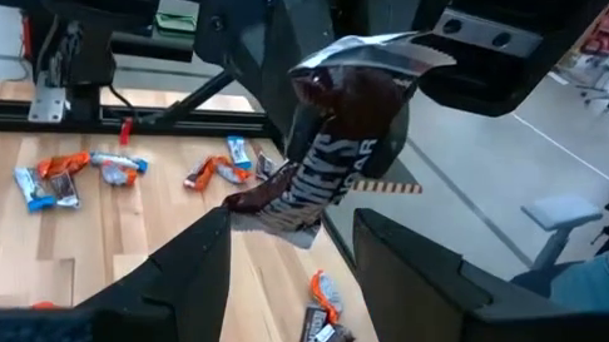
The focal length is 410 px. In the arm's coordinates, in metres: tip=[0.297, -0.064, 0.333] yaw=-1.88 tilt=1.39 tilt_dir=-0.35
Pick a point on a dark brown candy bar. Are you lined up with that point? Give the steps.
Dark brown candy bar: at (326, 144)
Where the gripper would land if lowered vertically: (294, 224)
Error right in the image ≈ -0.005 m (as if seen from straight overhead; perspective puts the point's pixel right of the landing spot)
Error up in the image ≈ -0.020 m (as if seen from straight overhead; perspective puts the point's pixel above the landing spot)
Image right, in the arm's axes = (cos(yaw), sin(yaw)) = (cos(-1.88), sin(-1.88)) = (-0.304, -0.953)
Image up, in the arm's axes = (-sin(yaw), cos(yaw)) = (0.953, -0.304)
Move = error right * image right + error up * image up = -0.005 * (-0.304, -0.953) + (-0.020) * (0.953, -0.304) = (-0.018, 0.011) m
Target = tip + move = (0.297, -0.064) + (-0.018, 0.011) = (0.279, -0.053) m
Length of the move = sqrt((-0.018)^2 + 0.011^2) = 0.021 m
Lined up (within 0.02 m)? 0.021 >= 0.02, so no
